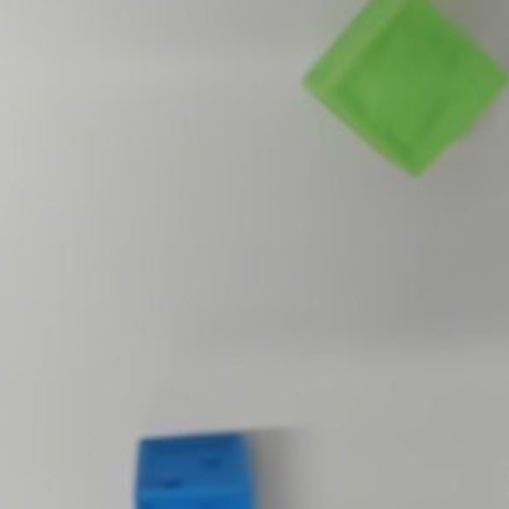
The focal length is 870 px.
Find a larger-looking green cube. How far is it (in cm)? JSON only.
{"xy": [406, 79], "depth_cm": 35.1}
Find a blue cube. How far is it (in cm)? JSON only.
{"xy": [193, 477], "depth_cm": 40.7}
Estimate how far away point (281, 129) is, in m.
0.41
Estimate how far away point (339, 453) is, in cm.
44.9
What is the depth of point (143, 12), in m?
0.39
